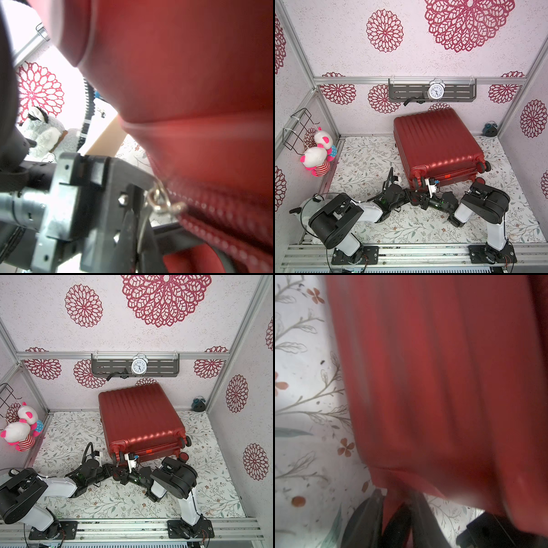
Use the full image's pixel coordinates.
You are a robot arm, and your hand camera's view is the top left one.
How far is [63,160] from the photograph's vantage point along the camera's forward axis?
112 millimetres

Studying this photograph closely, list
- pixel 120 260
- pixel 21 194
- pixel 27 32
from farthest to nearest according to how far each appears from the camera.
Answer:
1. pixel 27 32
2. pixel 21 194
3. pixel 120 260

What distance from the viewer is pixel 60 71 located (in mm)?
544

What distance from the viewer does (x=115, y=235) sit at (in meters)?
0.098

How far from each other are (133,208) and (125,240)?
0.034 metres

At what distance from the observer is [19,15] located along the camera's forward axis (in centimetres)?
48.0

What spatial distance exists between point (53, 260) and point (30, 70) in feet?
1.992

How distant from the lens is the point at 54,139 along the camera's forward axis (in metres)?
0.435

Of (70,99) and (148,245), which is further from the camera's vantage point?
(70,99)

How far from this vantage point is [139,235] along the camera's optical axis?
77mm

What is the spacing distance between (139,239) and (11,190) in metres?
0.117

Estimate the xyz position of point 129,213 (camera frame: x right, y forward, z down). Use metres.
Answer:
(-0.004, 0.091, 0.042)

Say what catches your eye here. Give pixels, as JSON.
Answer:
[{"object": "red zipper track", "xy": [236, 238]}]

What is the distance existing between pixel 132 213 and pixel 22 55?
2.063 ft

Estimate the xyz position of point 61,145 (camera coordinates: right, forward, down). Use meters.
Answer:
(-0.218, 0.444, 0.023)

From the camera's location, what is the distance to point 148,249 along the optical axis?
0.066 m

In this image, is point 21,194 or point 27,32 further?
point 27,32

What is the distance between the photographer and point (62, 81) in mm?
556
